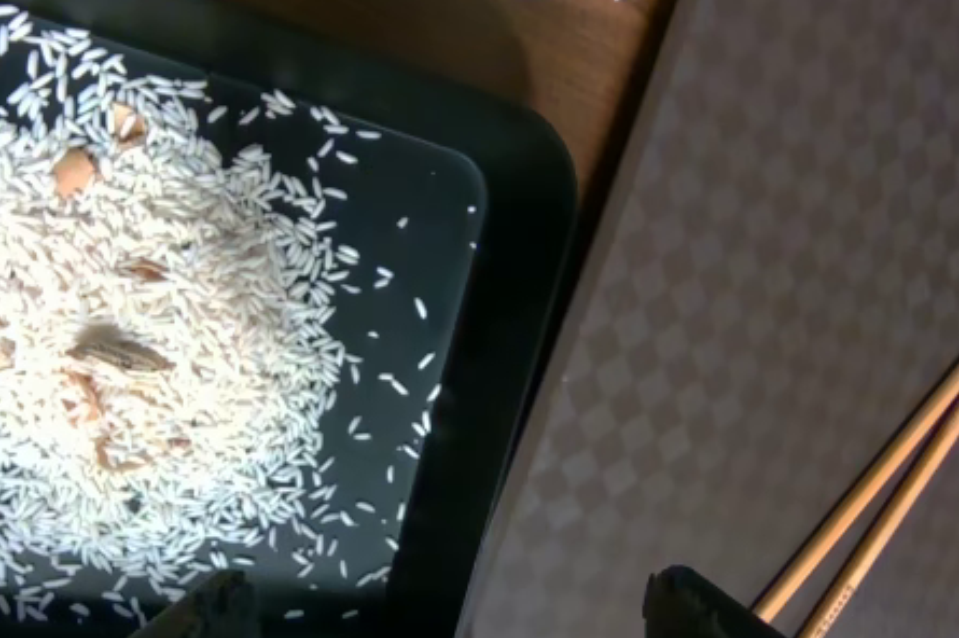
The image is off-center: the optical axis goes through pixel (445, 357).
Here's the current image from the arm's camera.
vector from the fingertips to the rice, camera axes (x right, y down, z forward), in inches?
(-2.6, -1.6, 4.2)
